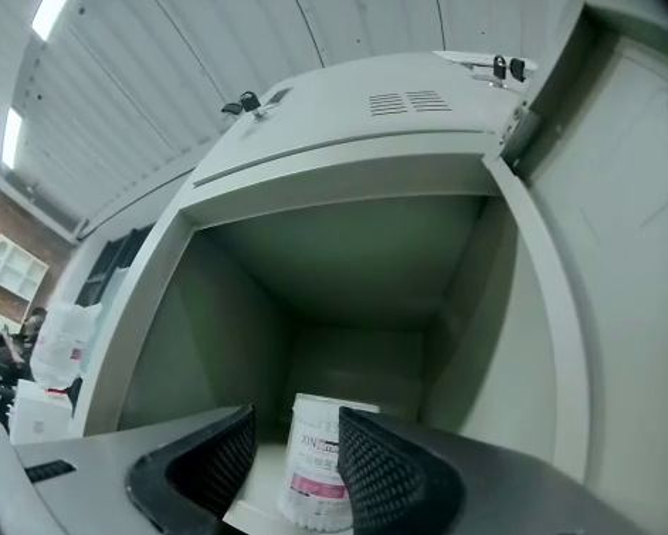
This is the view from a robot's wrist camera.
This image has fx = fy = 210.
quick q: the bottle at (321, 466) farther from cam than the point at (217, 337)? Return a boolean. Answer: false
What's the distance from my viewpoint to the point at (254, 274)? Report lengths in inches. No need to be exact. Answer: The camera is 12in from the point at (254, 274).
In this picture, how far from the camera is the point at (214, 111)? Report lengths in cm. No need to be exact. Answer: Estimated at 131cm.
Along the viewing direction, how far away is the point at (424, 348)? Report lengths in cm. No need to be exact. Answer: Maybe 41cm.
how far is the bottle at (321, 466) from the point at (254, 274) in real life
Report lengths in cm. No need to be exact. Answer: Roughly 27cm in a straight line.
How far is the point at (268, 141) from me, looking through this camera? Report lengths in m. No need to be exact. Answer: Close to 0.19m.
